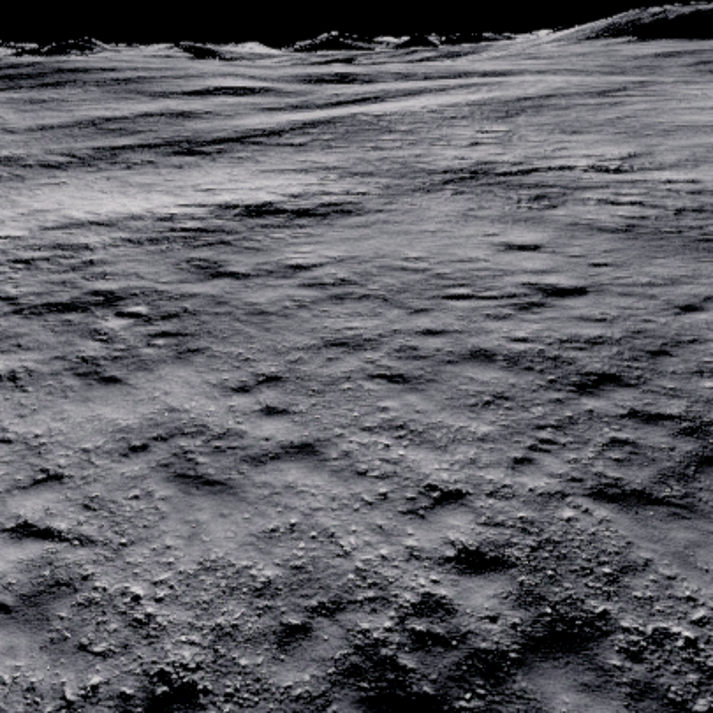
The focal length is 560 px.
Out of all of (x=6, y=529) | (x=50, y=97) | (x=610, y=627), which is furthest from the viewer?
(x=50, y=97)

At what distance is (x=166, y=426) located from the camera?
9.15 meters

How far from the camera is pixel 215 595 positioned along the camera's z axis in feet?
21.0

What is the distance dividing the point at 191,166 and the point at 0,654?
29107 millimetres

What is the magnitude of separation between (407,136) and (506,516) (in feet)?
94.0

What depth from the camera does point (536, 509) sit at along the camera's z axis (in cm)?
770

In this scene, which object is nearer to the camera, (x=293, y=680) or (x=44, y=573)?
(x=293, y=680)

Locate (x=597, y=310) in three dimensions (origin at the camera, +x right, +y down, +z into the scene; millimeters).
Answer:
(4891, -966, 12480)

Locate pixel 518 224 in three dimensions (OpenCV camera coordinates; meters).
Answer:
(4.73, -3.99, 17.71)

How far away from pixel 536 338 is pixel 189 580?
26.2 ft

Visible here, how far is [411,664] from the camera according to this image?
19.2 feet

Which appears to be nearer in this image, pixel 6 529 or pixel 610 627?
pixel 610 627

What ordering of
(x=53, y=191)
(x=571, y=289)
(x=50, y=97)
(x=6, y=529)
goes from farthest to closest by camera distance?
(x=50, y=97) → (x=53, y=191) → (x=571, y=289) → (x=6, y=529)

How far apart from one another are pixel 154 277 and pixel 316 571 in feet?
37.2

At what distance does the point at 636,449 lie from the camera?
875cm

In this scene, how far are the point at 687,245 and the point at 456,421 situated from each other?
9.57 metres

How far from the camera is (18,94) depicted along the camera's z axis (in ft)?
225

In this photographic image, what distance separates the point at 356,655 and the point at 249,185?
76.6 feet

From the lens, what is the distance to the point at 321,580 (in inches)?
262

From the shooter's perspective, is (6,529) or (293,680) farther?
(6,529)

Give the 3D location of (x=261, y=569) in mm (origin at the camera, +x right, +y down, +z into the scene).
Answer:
(-1175, 2562, 6738)

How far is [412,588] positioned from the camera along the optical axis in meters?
6.59

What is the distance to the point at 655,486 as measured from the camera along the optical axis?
8.11 meters
